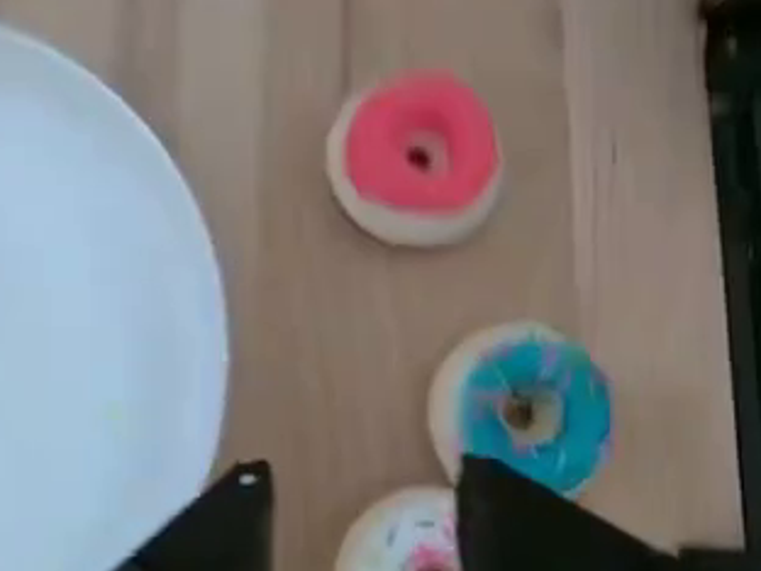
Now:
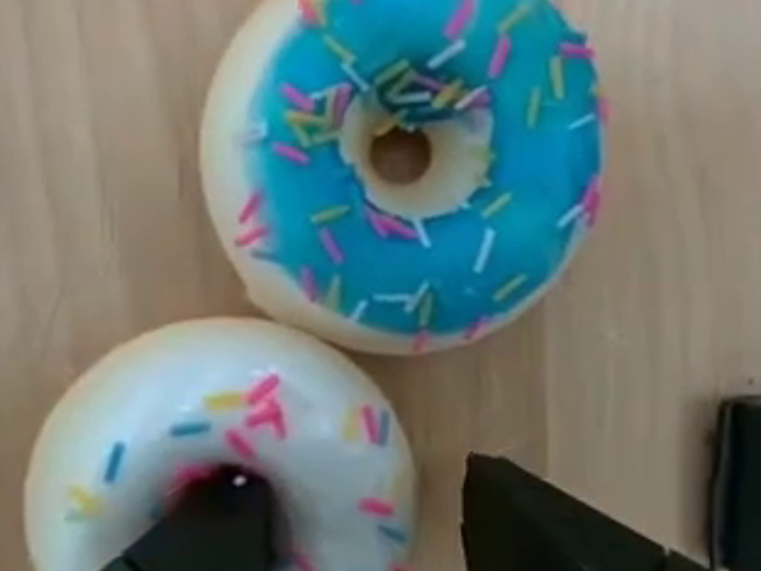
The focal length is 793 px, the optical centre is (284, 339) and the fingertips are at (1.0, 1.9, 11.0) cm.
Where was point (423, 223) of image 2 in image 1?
[534, 447]
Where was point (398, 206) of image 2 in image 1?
[522, 439]
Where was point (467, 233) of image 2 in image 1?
[553, 452]
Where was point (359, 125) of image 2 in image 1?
[504, 404]
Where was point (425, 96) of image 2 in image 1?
[533, 392]
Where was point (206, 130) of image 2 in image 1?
[434, 404]
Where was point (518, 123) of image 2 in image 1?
[575, 406]
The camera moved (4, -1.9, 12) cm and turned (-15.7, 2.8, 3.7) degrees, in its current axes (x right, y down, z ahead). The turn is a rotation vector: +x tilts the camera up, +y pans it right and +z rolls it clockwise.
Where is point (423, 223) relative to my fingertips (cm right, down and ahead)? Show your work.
Match in image 1: (534, 447)
Lens distortion: too large to triangulate
Depth ~ 9.2 cm
Right of the camera = (x - centre x) * depth / focal length = (423 - 284) * 9.2 / 793 = 1.6 cm
Down from the camera = (y - centre y) * depth / focal length = (223 - 339) * 9.2 / 793 = -1.3 cm
From the fingertips = (right, down, depth) - fingertips = (1.6, -1.3, 9.2) - (1.0, 1.9, 11.0) = (0.6, -3.2, -1.8) cm
If I closed now, would that point be between the fingertips? no
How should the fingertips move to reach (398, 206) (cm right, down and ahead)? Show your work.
Match in image 1: (522, 439)
Lens distortion: small
Corrected for the turn = (522, 439) rotated by (15.7, -2.8, -3.7) degrees = (480, 206)
Parallax in x = 480 - 398 = 82 px
Pixels from centre = 480 - 284 = 196 px
Depth = (focal length * move right - pixels from centre * move ahead) / parallax = (793 * 4 - 196 * 12) / 82 = (3172 - 2352) / 82 = 820 / 82 = 10.0 cm
Right of the camera = (x - centre x) * depth / focal length = (398 - 284) * 10.0 / 793 = 1.4 cm
Down from the camera = (y - centre y) * depth / focal length = (206 - 339) * 10.0 / 793 = -1.7 cm
From the fingertips = (right, down, depth) - fingertips = (1.4, -1.7, 10.0) - (1.0, 1.9, 11.0) = (0.4, -3.6, -1.0) cm
If I closed now, would that point be between the fingertips? no
